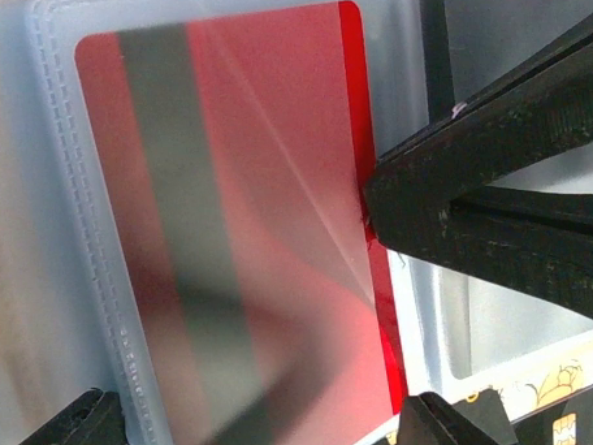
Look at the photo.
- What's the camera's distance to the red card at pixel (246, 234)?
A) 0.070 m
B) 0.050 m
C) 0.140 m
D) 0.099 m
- D) 0.099 m
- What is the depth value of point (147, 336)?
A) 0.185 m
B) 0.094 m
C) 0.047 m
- B) 0.094 m
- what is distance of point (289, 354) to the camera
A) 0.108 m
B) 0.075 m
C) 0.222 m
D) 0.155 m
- A) 0.108 m
